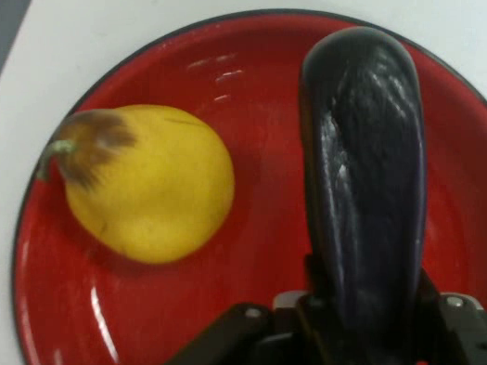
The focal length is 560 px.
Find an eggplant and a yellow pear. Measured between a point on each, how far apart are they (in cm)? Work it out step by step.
Eggplant: at (366, 175), depth ≈ 14.7 cm
Yellow pear: at (147, 186), depth ≈ 22.7 cm
Offset across the image ≈ 7.5 cm
Depth offset = 22.7 - 14.7 = 8.0 cm
Total distance = sqrt(offset across the image^2 + depth offset^2) = sqrt(7.5^2 + 8.0^2) = 11.0 cm
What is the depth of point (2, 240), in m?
0.30
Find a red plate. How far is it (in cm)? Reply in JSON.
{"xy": [268, 230], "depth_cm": 28.8}
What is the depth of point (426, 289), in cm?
15.3
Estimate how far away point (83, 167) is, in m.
0.22
